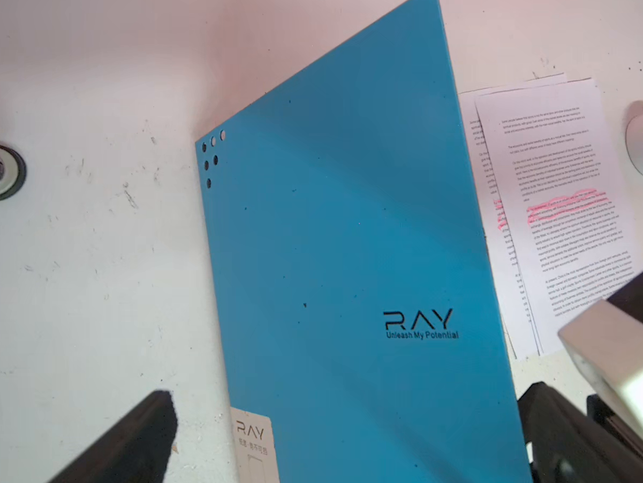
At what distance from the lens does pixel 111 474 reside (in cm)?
7.8

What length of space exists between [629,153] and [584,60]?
0.460 ft

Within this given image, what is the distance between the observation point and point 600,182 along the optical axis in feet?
1.507

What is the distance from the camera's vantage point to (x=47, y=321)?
303 millimetres

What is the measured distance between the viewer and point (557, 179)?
44.1 centimetres

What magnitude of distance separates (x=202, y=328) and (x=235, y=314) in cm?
4.6

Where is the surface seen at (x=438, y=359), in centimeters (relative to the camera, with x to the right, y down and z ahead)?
(5.1, 4.7, 15.6)

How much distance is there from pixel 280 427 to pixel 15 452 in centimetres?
19.9

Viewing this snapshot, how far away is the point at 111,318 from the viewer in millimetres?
313

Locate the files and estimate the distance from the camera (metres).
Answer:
[552,204], 0.435 metres

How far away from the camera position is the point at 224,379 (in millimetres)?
330

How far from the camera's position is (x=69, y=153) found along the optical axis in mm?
313

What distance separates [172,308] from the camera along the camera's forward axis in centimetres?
32.4

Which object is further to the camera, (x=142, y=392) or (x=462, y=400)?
(x=142, y=392)

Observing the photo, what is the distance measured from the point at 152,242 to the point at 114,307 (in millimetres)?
56

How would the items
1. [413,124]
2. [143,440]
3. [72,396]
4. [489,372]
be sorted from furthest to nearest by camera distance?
[72,396], [413,124], [489,372], [143,440]

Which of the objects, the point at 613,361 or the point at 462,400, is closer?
the point at 613,361

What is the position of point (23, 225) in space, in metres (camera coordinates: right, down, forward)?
(-0.235, -0.014, 0.303)
